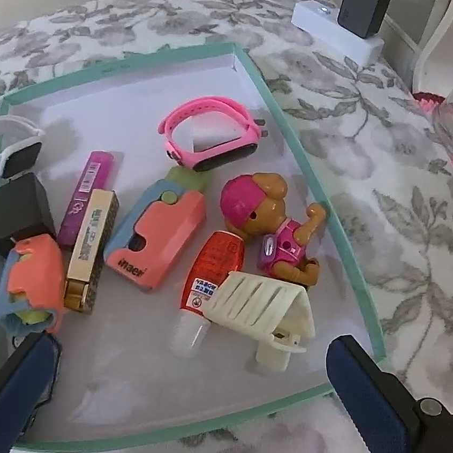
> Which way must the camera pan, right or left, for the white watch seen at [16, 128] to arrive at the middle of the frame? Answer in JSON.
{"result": "left"}
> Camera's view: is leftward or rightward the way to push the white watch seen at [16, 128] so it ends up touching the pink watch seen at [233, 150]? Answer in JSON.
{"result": "rightward"}
